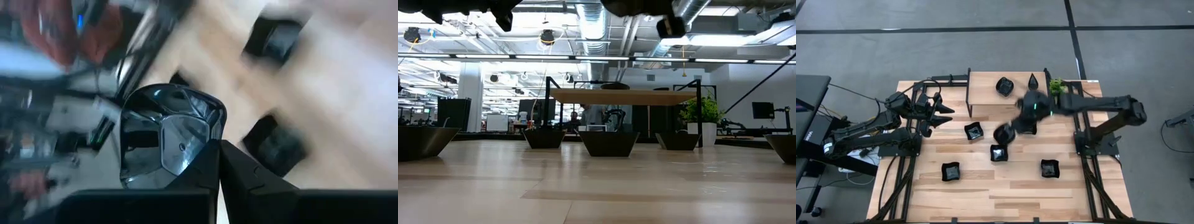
Q1. For the log: distance between the glossy black rounded-square mini plate at (166, 134) and point (272, 136) in cm? Roughly is fine. Digits only.
A1. 25

Q2. Is the glossy black rounded-square mini plate at (166, 134) nearer the camera than point (167, 65), or is it the reverse?
A2. glossy black rounded-square mini plate at (166, 134)

Q3. Which is closer: point (357, 119), point (185, 170)?
A3. point (185, 170)

Q4. Please tell me the depth of point (96, 127) as seen from the camera. Report lengths in cm. Roughly is fine. Digits only.
A4. 78

